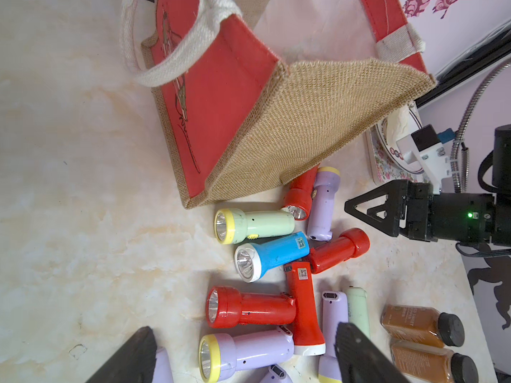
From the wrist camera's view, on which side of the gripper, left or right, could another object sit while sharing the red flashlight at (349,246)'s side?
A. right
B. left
A
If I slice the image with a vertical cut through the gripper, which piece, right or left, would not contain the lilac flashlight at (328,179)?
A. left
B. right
A
